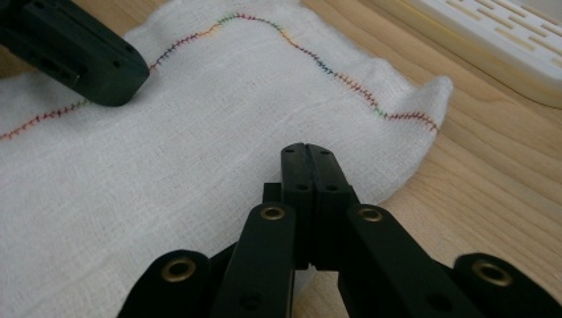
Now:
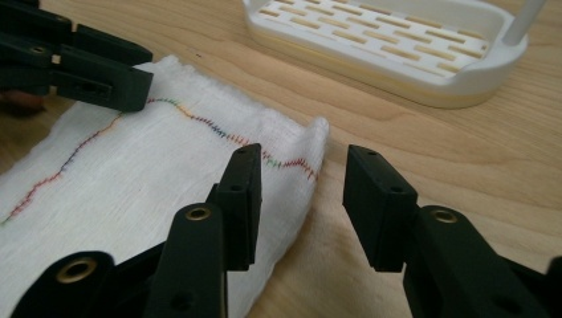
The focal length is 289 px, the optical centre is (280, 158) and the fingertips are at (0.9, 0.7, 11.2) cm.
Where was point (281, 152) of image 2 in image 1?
[388, 104]
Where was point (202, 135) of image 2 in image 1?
[307, 66]
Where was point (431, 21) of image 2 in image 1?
[547, 16]
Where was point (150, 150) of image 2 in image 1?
[256, 65]
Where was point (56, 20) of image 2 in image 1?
out of view
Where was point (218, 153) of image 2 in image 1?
[325, 86]
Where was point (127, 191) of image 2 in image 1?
[233, 97]
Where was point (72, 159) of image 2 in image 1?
[167, 55]
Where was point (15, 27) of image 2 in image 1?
out of view
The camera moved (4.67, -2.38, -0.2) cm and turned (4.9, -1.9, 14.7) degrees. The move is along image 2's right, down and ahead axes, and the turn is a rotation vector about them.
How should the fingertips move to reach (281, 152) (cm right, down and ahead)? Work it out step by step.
Match in image 1: (388, 104)
Lens distortion: small
Corrected for the turn = (388, 104) rotated by (-4.9, 1.9, -14.7) degrees = (383, 102)
Disparity in x = 383 - 281 = 102 px
Pixels from centre = 383 - 280 = 103 px
Depth = (focal length · move right - pixels from centre · move ahead) / disparity = (289 · 4.67 - 103 · (-0.2)) / 102 = (1349.63 - (-20.6)) / 102 = 1370.23 / 102 = 13.4 cm
Right of the camera = (x - centre x) · depth / focal length = (281 - 280) · 13.4 / 289 = 0.0 cm
Down from the camera = (y - centre y) · depth / focal length = (152 - 158) · 13.4 / 289 = -0.3 cm
Offset = (right, down, depth) - fingertips = (0.0, -0.3, 13.4) - (0.9, 0.7, 11.2) = (-0.9, -1.0, 2.2) cm
Would the fingertips close on that exact spot? no
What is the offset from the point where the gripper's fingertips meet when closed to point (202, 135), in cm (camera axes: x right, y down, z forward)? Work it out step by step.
Match in image 1: (307, 66)
Lens distortion: small
Corrected for the turn = (307, 66) rotated by (-4.9, 1.9, -14.7) degrees = (295, 87)
Disparity in x = 295 - 202 = 93 px
Pixels from centre = 295 - 280 = 15 px
Depth = (focal length · move right - pixels from centre · move ahead) / disparity = (289 · 4.67 - 15 · (-0.2)) / 93 = (1349.63 - (-3)) / 93 = 1352.63 / 93 = 14.5 cm
Right of the camera = (x - centre x) · depth / focal length = (202 - 280) · 14.5 / 289 = -3.9 cm
Down from the camera = (y - centre y) · depth / focal length = (135 - 158) · 14.5 / 289 = -1.2 cm
Offset = (right, down, depth) - fingertips = (-3.9, -1.2, 14.5) - (0.9, 0.7, 11.2) = (-4.8, -1.9, 3.3) cm
Would the fingertips close on that exact spot? no
